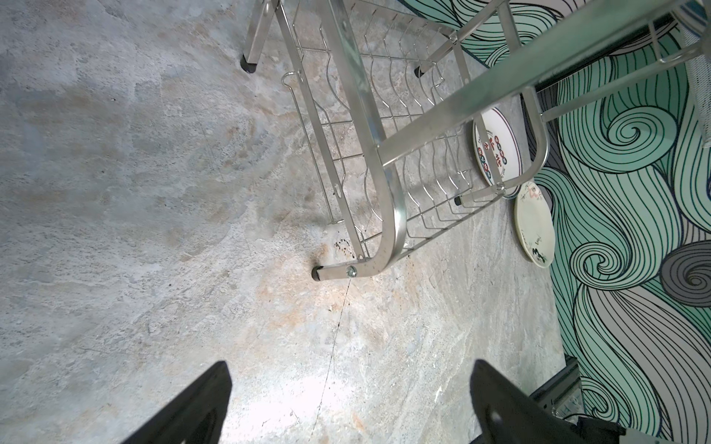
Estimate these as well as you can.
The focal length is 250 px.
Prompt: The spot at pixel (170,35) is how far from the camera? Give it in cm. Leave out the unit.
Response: 23.3

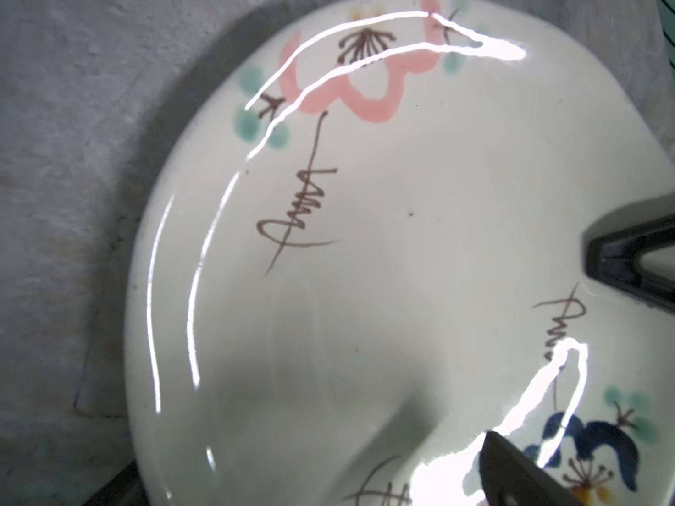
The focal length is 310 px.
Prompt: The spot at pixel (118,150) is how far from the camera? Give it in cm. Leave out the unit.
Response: 8.9

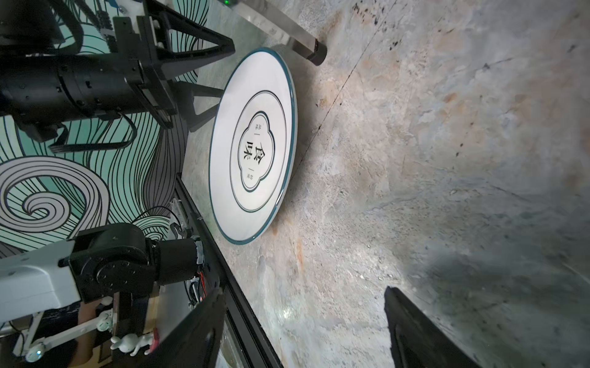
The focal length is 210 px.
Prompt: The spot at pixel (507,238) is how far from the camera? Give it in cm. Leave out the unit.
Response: 8.6

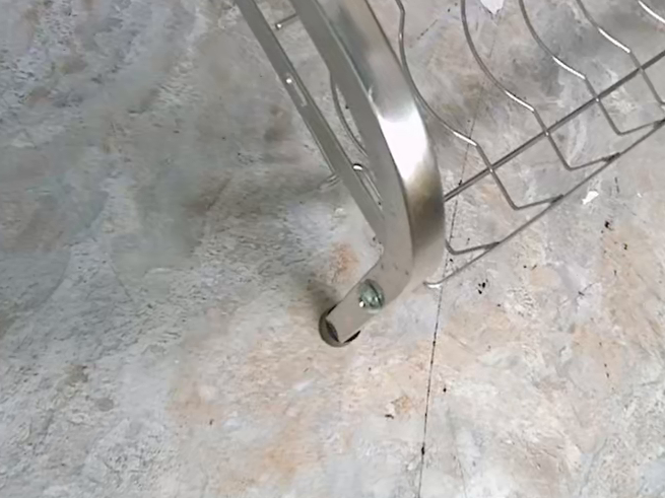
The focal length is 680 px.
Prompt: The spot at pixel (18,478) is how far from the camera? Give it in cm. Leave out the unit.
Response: 26.0

